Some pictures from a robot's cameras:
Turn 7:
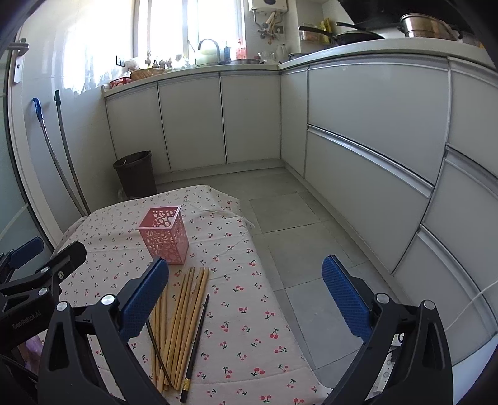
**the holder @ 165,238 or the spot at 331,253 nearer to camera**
holder @ 165,238

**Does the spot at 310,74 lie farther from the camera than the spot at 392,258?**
yep

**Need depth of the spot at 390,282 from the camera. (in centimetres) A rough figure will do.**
50

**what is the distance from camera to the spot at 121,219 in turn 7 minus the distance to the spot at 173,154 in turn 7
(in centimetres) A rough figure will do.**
-72

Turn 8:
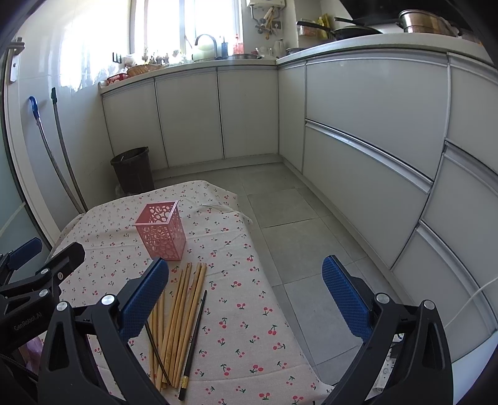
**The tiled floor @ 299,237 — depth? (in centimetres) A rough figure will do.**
78

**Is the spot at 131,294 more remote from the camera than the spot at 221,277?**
nope

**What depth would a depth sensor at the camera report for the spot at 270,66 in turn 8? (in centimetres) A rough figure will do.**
102

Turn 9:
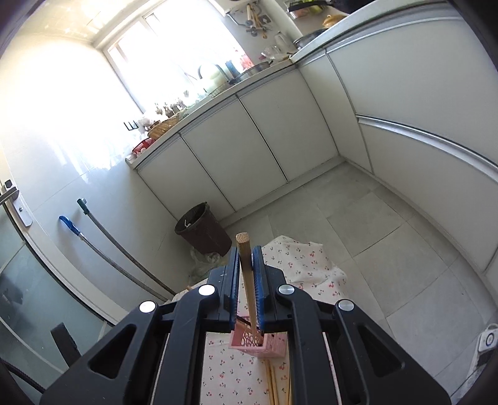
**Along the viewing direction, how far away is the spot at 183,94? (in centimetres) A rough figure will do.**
142

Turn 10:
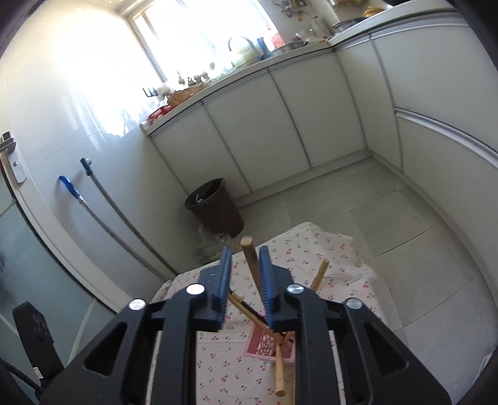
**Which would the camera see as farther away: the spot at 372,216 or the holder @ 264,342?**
spot at 372,216

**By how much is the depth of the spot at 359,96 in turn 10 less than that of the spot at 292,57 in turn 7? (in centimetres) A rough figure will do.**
16

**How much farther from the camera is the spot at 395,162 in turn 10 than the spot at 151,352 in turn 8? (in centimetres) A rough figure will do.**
52

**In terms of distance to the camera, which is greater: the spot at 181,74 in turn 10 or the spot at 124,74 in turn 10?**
spot at 181,74 in turn 10

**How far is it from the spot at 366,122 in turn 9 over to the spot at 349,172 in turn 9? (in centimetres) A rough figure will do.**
51

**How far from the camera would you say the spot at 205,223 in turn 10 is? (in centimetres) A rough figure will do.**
105

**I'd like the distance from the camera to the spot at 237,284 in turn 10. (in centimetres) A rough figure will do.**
46

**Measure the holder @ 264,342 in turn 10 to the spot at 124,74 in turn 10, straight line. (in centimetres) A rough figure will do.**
157

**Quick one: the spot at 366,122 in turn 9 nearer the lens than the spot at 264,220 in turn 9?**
yep

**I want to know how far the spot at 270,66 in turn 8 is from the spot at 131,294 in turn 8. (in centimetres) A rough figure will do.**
137

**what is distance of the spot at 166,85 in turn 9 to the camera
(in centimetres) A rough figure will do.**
140

